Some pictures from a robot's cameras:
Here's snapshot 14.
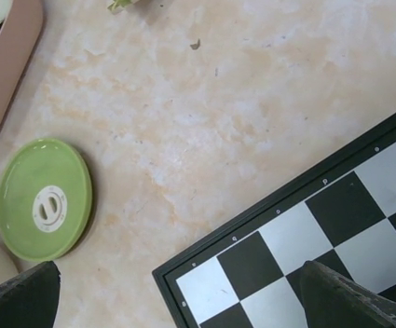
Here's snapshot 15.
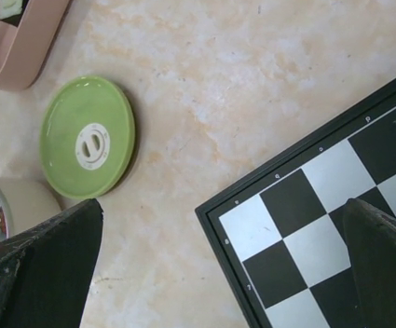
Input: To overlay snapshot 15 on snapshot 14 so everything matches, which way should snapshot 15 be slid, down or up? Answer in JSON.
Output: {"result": "down"}
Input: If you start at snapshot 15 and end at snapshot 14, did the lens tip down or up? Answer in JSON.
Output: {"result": "up"}
